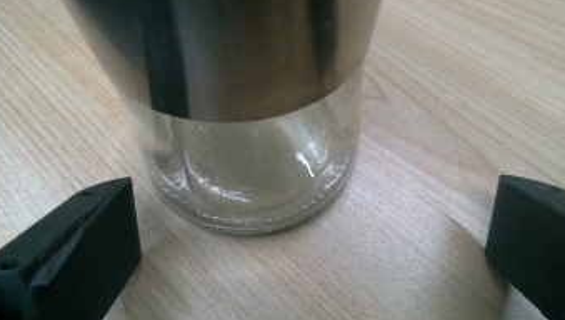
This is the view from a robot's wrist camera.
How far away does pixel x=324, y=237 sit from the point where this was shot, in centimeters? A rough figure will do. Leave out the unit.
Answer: 10
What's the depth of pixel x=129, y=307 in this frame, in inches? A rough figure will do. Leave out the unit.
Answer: 4
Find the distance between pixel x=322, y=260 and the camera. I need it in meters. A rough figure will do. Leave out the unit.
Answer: 0.10
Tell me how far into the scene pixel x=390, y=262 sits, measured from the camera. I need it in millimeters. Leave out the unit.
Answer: 97
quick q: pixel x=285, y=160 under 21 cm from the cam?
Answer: yes
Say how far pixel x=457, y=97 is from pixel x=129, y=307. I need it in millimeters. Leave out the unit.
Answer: 119
